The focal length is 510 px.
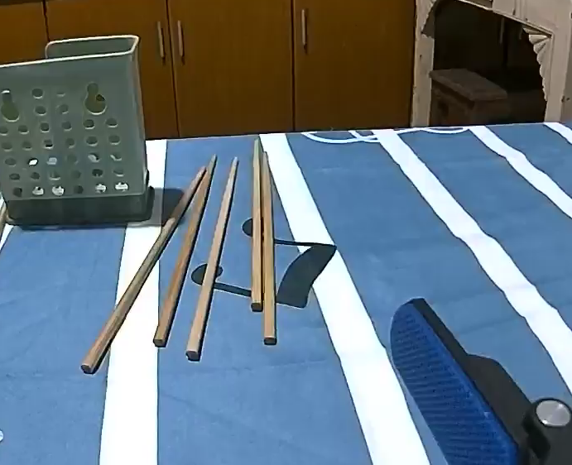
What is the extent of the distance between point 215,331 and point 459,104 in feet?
3.938

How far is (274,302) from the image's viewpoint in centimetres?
32.7

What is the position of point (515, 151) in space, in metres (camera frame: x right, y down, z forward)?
(0.270, -0.083, 0.548)

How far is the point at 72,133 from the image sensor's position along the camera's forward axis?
360 millimetres

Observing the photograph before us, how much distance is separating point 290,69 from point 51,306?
4.486 feet

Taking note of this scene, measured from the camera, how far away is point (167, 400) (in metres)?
0.261

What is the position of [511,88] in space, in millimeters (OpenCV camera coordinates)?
(645, -368, 1288)

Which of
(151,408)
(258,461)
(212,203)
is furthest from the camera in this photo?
(212,203)

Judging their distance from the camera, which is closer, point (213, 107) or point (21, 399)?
point (21, 399)

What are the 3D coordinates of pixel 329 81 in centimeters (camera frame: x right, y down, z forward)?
(14.8, -47.7, 159.2)

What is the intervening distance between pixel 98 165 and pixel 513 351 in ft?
1.085

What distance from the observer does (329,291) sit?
0.345 m

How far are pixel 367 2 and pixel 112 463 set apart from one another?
5.017ft

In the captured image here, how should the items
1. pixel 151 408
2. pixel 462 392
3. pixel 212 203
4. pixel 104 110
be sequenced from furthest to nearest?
pixel 212 203
pixel 104 110
pixel 151 408
pixel 462 392

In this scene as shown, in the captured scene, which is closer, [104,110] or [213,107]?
[104,110]

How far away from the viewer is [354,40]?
1532mm

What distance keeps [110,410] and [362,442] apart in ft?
0.431

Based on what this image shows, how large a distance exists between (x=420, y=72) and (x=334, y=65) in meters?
0.279

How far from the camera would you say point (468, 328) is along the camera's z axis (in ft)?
1.024

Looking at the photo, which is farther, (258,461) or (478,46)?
(478,46)

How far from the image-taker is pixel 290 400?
267mm

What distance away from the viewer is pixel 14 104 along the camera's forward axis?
13.28 inches

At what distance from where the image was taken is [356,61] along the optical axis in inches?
61.80
